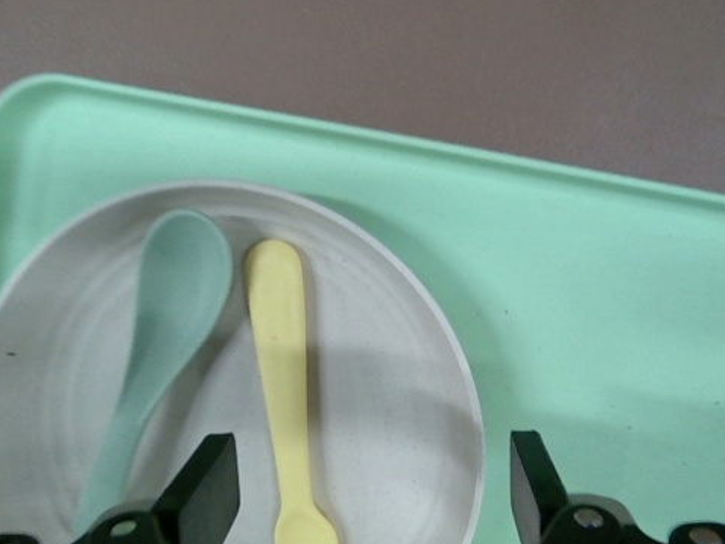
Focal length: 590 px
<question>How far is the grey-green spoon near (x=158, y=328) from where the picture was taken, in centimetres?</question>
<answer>It's about 23.1 centimetres away.</answer>
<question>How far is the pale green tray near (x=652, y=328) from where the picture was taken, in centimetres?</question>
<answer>It's about 21.7 centimetres away.</answer>
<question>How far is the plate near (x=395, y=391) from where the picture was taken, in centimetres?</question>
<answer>It's about 23.6 centimetres away.</answer>
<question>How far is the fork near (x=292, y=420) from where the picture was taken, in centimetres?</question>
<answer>It's about 23.4 centimetres away.</answer>
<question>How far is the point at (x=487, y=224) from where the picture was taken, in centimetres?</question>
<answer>It's about 22.4 centimetres away.</answer>
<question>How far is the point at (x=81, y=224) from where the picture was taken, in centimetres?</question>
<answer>It's about 22.5 centimetres away.</answer>
